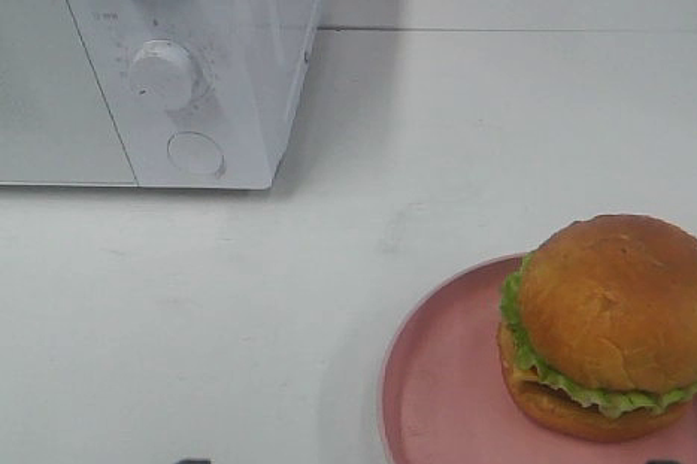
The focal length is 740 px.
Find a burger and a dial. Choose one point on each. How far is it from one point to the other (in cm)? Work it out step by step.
Burger: at (617, 309), depth ~ 33.8 cm
Dial: at (166, 78), depth ~ 43.4 cm
Gap in the image plane ~ 27.2 cm
Depth gap = 43.4 - 33.8 = 9.6 cm
Total distance = sqrt(gap in the image plane**2 + depth gap**2) = sqrt(27.2**2 + 9.6**2) = 28.8 cm
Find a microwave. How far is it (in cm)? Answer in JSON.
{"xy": [87, 85], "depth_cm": 46.0}
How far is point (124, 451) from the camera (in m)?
0.400
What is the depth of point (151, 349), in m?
0.445
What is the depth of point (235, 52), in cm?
43.9
